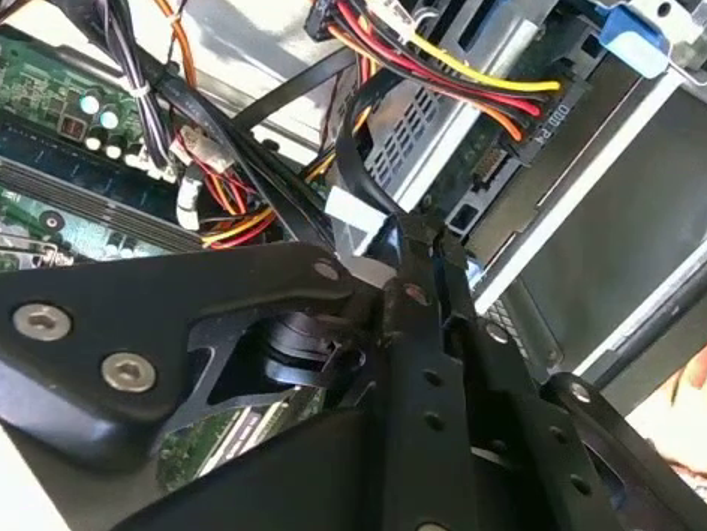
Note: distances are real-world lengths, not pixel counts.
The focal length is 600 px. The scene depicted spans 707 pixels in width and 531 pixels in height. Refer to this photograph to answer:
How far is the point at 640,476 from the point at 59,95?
0.913ft

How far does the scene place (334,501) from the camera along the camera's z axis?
0.070 metres

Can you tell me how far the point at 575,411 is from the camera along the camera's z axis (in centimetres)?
10.9

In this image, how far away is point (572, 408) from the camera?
10.9 centimetres

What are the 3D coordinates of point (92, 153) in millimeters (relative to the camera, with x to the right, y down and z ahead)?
(-121, -52, 282)

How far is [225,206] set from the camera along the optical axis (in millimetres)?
258

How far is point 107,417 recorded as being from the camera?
0.065 meters

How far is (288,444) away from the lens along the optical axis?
2.97 inches

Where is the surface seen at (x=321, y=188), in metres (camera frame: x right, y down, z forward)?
(-0.013, -0.033, 0.256)

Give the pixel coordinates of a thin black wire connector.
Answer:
(417, 239)

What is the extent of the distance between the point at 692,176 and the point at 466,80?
102mm

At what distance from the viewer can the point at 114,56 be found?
0.212m

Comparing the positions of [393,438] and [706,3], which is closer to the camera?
[393,438]

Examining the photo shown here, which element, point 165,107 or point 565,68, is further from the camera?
point 165,107

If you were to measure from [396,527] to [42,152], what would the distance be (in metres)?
0.266

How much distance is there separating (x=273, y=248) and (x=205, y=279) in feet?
0.065

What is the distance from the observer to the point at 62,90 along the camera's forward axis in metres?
0.275
